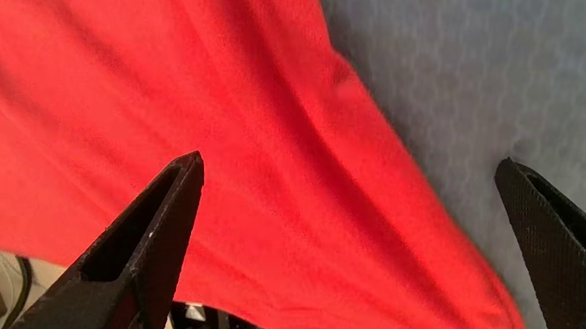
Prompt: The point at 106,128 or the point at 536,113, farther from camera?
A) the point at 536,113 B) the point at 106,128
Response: B

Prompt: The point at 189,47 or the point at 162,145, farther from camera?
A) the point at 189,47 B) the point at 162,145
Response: B

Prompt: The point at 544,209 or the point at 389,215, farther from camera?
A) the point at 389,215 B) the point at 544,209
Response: A

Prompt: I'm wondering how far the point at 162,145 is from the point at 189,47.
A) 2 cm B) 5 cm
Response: B

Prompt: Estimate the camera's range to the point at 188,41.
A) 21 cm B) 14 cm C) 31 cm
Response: B

